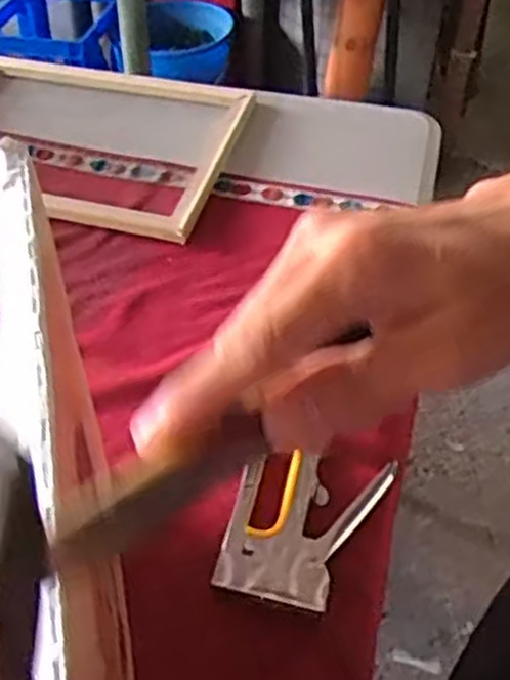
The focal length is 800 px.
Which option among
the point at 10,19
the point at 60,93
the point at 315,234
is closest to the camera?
the point at 315,234

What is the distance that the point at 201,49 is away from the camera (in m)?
2.073

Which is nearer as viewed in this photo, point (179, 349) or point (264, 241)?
point (179, 349)

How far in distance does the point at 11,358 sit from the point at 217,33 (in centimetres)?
214.5

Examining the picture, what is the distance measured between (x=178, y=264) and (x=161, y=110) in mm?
326

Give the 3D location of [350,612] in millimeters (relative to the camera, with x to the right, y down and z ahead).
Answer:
(65, 185, 558)

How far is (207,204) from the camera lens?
0.891 meters

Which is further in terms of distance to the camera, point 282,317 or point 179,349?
point 179,349

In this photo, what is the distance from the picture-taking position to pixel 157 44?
6.557ft

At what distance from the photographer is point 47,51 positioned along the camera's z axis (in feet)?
6.950

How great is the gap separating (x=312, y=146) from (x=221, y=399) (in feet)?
2.799

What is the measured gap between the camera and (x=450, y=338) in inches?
9.12

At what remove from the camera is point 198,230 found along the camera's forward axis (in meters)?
0.866

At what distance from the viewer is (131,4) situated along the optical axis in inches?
70.63

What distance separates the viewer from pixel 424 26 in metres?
2.000

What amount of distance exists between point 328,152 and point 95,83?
13.30 inches

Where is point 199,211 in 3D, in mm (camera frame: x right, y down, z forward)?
(-62, -142, 870)

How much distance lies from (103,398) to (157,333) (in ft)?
0.311

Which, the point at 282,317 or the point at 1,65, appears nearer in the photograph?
the point at 282,317

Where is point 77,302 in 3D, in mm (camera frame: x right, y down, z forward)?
(-175, -37, 779)

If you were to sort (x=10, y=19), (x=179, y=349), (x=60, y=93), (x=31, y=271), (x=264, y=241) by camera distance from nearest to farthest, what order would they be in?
(x=31, y=271) < (x=179, y=349) < (x=264, y=241) < (x=60, y=93) < (x=10, y=19)

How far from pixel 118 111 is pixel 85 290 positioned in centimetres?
36.5

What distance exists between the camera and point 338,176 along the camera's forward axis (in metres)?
1.017
